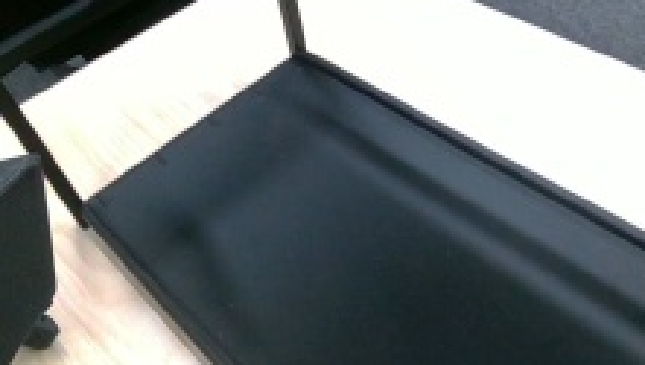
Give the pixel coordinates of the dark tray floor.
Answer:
[433, 313]

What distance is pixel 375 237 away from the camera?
0.335 m

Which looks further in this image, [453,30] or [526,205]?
[453,30]

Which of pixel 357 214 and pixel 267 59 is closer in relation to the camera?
pixel 357 214

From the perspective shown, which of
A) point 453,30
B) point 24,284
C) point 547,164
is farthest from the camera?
point 453,30

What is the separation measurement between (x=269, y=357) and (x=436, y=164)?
14.1 centimetres

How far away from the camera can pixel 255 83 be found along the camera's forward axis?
431 mm

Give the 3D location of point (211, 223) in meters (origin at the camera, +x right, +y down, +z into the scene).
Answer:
(-0.063, 0.023, 0.356)

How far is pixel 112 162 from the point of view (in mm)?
411

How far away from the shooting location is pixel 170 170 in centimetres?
38.7

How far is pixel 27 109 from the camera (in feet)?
1.514

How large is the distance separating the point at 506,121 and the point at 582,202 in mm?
81

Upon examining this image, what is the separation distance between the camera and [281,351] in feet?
0.985

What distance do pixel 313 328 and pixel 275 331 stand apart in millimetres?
18

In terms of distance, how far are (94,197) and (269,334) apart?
148 mm

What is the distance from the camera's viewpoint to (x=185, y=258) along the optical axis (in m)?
0.342

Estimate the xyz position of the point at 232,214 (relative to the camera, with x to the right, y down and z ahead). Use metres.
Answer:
(-0.051, 0.018, 0.358)

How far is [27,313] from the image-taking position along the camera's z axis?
86 millimetres
